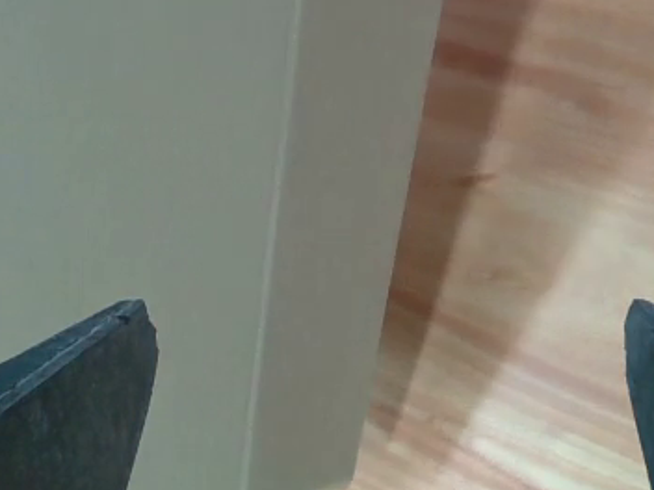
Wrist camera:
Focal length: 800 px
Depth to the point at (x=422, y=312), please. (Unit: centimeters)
Around 44.0 cm.
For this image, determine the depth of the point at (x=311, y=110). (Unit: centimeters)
Around 28.1 cm.
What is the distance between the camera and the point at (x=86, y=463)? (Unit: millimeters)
Around 121 mm.
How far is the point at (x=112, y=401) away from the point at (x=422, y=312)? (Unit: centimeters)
Around 32.1 cm.
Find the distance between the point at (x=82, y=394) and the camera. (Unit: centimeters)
Around 12.0 cm.
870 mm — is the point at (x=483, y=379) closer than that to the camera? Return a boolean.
True
